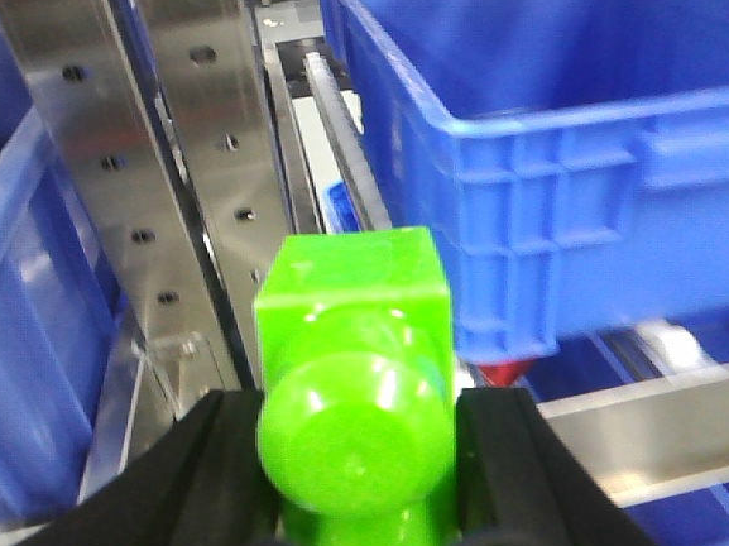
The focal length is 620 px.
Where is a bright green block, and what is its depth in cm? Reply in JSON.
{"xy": [353, 306], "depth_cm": 9.9}
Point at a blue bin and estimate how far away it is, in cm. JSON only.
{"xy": [575, 128], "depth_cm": 31.6}
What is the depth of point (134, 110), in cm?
31.1
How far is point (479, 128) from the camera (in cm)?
31.4
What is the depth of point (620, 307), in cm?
40.0
